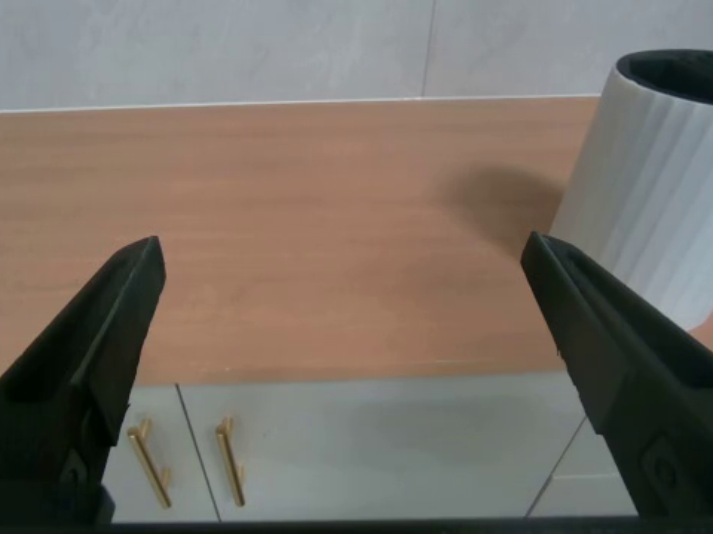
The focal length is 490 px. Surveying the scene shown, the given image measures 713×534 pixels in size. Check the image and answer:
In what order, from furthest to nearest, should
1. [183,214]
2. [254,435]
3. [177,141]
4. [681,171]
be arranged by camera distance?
[177,141] → [183,214] → [254,435] → [681,171]

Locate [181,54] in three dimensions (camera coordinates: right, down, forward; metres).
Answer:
(-0.288, -0.352, 0.768)

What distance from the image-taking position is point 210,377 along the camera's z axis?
1.272 ft

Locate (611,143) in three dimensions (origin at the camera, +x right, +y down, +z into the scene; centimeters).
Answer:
(19.2, -9.4, 38.3)

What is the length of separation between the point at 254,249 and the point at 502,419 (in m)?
0.304

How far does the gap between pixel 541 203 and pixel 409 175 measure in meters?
0.168

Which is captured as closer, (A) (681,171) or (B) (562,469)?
(A) (681,171)

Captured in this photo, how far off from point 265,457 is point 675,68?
0.500 m

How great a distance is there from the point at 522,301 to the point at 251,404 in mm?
271

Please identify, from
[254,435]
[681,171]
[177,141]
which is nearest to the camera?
[681,171]

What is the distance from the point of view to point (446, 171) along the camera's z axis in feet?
2.192

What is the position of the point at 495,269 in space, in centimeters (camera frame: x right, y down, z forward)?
(14.2, 0.2, 51.2)

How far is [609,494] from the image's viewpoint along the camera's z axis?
0.659m

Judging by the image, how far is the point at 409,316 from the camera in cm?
45.5

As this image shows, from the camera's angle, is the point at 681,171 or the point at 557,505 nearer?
the point at 681,171

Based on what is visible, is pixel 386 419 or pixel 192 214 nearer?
pixel 386 419

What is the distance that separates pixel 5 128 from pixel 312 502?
0.758 m

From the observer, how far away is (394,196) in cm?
61.3

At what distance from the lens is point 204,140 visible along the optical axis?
0.721m

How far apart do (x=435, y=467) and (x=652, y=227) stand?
1.068ft

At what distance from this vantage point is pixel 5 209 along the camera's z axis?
0.560 metres

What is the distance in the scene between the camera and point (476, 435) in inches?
19.39

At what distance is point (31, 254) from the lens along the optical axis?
49.6 cm
